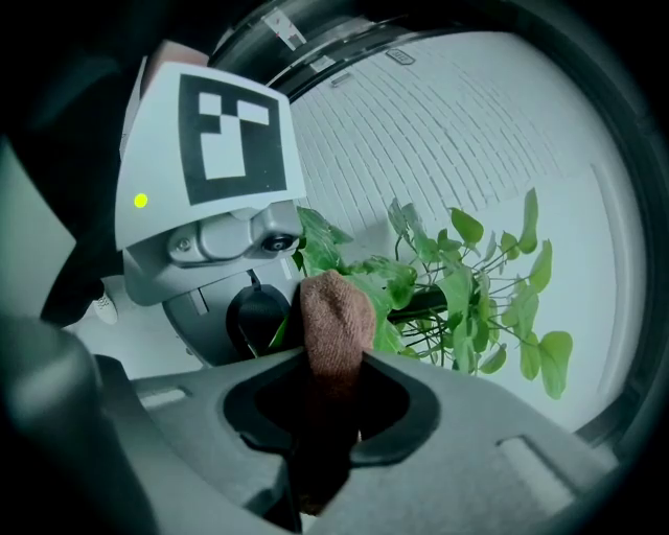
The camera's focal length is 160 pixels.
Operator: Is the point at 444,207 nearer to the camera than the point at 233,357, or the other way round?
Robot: the point at 233,357
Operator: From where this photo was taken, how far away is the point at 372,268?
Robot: roughly 10.8 in
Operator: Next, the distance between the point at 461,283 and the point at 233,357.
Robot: roughly 10.9 in
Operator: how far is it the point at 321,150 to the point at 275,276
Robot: roughly 39.1 in
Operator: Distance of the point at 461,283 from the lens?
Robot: roughly 7.7 in
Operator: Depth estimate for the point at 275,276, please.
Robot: roughly 4.6 in
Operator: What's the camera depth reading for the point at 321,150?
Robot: roughly 32.5 in
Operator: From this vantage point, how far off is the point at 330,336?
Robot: roughly 2.6 in
